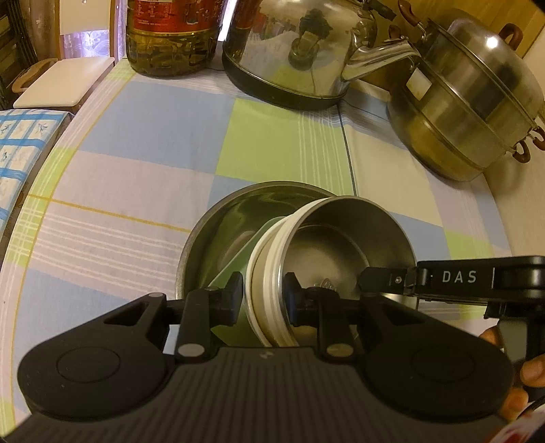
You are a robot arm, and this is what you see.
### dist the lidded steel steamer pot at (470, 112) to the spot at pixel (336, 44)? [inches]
approximately 9 in

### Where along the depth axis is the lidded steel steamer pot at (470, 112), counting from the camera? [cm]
approximately 27 cm

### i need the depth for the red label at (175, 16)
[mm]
approximately 241 mm

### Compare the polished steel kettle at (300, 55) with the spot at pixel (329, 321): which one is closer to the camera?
the spot at pixel (329, 321)

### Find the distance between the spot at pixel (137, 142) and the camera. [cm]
approximately 26 cm

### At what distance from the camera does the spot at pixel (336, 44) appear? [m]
approximately 0.28 m

